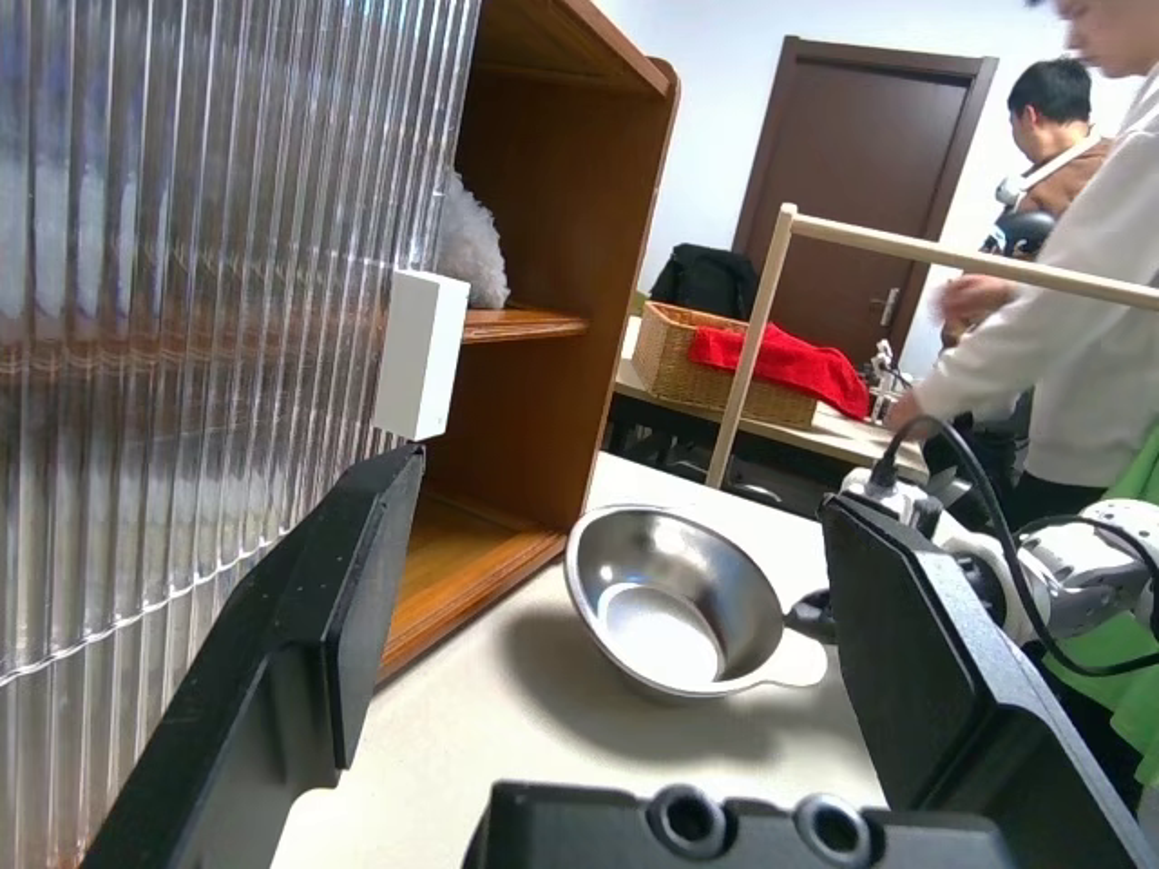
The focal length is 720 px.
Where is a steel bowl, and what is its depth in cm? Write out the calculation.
Position in the image: (674, 601)
Edges: (567, 583), (782, 624)
Size in the image = sqrt((782 - 567)^2 + (624 - 583)^2) = 219 px
True size ≈ 12.8 cm
Depth = focal length * true size / size in the image = 720 * 12.8 / 219 = 42.1 cm
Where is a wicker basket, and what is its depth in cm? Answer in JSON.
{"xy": [674, 379], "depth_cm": 115.8}
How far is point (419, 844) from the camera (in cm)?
26.9
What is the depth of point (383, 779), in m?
0.296
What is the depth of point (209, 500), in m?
0.212
